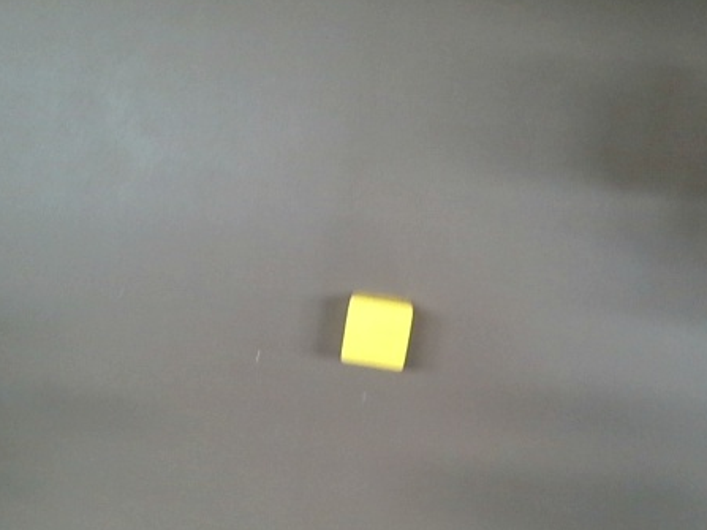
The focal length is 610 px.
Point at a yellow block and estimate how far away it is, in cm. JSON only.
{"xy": [378, 321], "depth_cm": 48.1}
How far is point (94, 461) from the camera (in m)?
0.559
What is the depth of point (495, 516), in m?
0.543
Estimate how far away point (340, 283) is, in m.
0.520
